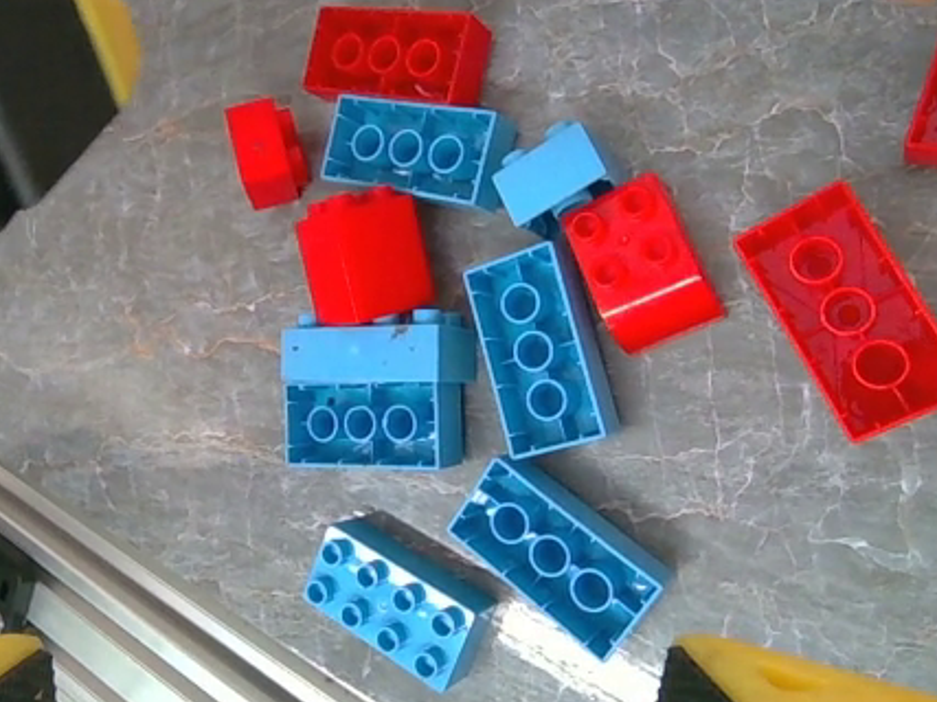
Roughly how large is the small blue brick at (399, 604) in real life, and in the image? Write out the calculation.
True size ~ 6.4 cm
Edges: (318, 556), (475, 649)
Apparent size = sqrt((475 - 318)**2 + (649 - 556)**2) = 182 px
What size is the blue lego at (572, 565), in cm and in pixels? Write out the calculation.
True size ~ 6.3 cm
Edges: (476, 489), (640, 618)
Apparent size = sqrt((640 - 476)**2 + (618 - 489)**2) = 209 px
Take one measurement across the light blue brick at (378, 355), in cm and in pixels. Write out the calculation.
True size ~ 2.0 cm
Edges: (378, 323), (378, 382)
Apparent size = 382 - 323 = 59 px
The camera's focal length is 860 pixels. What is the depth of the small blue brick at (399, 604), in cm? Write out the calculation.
Distance = focal length * true size / apparent size = 860 * 6.4 / 182 = 30.2 cm
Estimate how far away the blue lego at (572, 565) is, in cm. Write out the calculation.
Distance = focal length * true size / apparent size = 860 * 6.3 / 209 = 25.9 cm
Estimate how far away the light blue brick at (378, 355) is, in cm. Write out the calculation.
Distance = focal length * true size / apparent size = 860 * 2.0 / 59 = 29.2 cm
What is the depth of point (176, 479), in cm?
38.0
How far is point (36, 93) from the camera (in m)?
0.206
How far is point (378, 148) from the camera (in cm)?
31.4
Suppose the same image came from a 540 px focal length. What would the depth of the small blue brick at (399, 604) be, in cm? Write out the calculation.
Distance = focal length * true size / apparent size = 540 * 6.4 / 182 = 19.0 cm
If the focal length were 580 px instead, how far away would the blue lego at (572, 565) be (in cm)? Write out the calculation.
Distance = focal length * true size / apparent size = 580 * 6.3 / 209 = 17.5 cm
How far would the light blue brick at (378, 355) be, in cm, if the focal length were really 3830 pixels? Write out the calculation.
Distance = focal length * true size / apparent size = 3830 * 2.0 / 59 = 129.8 cm
